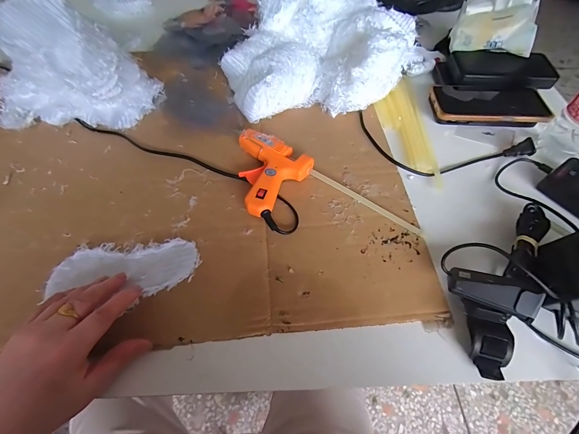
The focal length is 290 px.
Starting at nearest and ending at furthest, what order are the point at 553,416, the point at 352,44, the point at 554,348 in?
1. the point at 554,348
2. the point at 352,44
3. the point at 553,416

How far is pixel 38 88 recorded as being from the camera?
429 millimetres

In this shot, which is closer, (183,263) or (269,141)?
(183,263)

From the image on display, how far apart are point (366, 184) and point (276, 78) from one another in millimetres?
205

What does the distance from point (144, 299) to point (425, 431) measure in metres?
0.991

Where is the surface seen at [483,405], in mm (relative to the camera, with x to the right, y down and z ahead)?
(618, 600, 928)

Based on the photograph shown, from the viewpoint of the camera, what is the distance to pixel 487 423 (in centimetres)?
90.1

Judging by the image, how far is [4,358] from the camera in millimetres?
239

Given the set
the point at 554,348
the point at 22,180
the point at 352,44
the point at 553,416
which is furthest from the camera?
the point at 553,416

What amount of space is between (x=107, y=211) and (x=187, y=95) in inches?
9.54

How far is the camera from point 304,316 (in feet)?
1.006

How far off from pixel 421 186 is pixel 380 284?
0.548ft

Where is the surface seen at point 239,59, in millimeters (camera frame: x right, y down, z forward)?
(-81, -255, 471)

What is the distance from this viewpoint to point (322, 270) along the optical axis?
1.088 feet

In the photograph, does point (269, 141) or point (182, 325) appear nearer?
point (182, 325)

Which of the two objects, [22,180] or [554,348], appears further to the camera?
[22,180]

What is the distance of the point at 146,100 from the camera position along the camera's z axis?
1.546 ft

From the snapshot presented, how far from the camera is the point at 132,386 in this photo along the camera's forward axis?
10.69 inches

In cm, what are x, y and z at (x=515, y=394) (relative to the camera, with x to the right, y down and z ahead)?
(73.2, 57.5, 94.3)

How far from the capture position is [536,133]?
0.462m

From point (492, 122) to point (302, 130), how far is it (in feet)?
0.972

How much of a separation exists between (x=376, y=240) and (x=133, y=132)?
1.301ft

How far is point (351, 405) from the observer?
415mm
